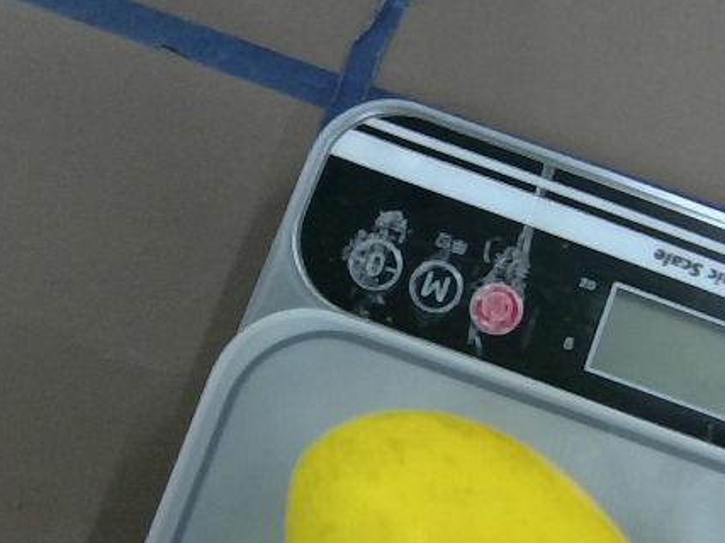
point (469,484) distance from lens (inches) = 5.9
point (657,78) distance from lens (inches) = 8.2
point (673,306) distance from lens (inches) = 7.1
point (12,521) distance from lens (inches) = 7.8
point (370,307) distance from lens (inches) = 7.3
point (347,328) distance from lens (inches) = 7.2
